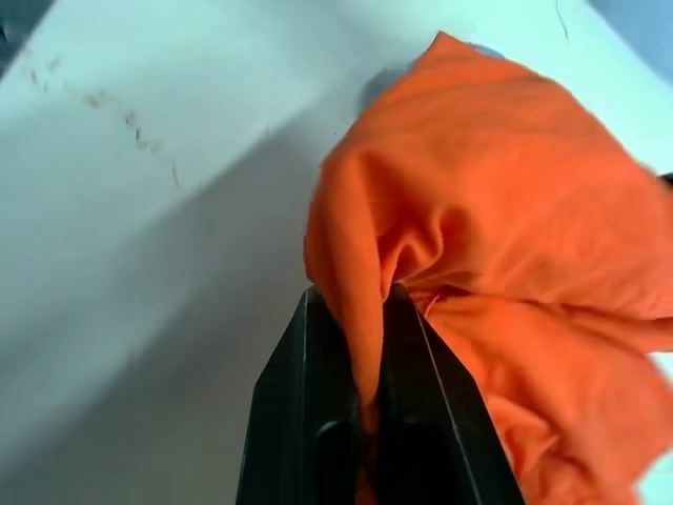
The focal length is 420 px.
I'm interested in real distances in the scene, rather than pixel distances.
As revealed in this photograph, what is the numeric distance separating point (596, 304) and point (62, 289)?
15.1 centimetres

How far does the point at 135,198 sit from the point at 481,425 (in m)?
0.11

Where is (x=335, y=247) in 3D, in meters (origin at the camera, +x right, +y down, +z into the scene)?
(0.001, -0.001, 0.063)

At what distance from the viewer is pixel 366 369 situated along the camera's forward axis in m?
0.06

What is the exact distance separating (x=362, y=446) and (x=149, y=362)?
0.07 m

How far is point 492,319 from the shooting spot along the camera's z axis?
10.4 centimetres

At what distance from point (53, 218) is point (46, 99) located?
39 mm

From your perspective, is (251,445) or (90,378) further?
(90,378)

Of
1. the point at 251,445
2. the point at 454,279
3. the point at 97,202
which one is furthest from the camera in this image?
the point at 97,202

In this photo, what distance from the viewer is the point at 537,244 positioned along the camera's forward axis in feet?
0.31

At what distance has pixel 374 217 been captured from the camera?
0.07 meters

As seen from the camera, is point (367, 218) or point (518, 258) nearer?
point (367, 218)

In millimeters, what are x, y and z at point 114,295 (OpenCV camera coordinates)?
(-57, 11, 109)

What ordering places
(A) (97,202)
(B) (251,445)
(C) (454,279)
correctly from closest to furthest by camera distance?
(B) (251,445) < (C) (454,279) < (A) (97,202)

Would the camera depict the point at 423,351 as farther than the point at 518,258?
No

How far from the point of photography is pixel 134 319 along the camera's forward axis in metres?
0.11

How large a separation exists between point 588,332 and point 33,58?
188 millimetres

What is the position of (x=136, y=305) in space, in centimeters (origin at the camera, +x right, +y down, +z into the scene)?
(-5.1, 1.4, 11.1)

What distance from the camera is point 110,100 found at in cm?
13.3

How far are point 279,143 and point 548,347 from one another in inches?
4.51

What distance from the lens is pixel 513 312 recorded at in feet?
0.35

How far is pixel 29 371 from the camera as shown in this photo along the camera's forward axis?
94 millimetres

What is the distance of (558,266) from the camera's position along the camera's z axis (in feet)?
0.35
